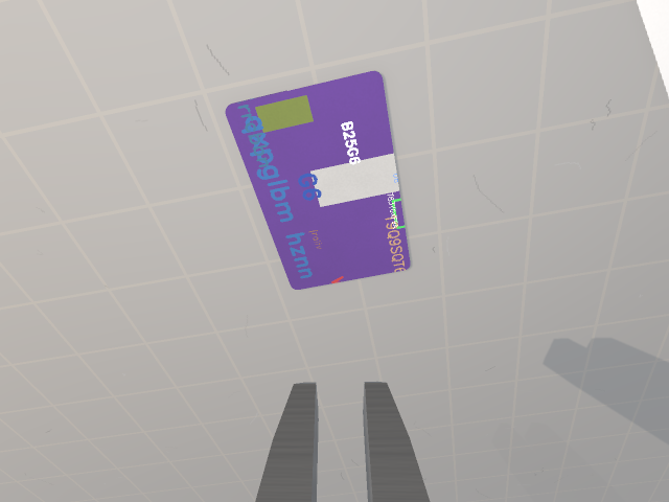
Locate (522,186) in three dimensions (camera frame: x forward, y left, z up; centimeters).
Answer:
(16.9, -7.3, 2.5)

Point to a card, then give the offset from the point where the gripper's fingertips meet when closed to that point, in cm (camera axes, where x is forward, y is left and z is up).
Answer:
[325,178], offset (4.8, 0.5, 6.6)

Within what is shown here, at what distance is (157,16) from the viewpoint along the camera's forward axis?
13.1cm

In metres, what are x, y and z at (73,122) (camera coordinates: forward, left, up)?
(0.150, 0.089, 0.044)

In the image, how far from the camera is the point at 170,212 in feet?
0.566

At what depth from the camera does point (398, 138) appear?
0.156 m

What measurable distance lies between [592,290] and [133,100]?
0.207 m

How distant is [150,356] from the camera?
0.734 ft

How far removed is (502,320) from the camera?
214 mm

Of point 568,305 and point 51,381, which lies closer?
point 568,305

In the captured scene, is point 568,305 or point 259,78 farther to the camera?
point 568,305

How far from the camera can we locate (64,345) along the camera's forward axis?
0.217m

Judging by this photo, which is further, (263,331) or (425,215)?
(263,331)

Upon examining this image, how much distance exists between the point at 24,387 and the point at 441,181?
0.242 metres

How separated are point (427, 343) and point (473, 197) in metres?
0.086

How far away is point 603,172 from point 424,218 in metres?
0.069

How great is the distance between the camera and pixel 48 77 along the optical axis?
0.141m

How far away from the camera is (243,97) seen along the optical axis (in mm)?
146
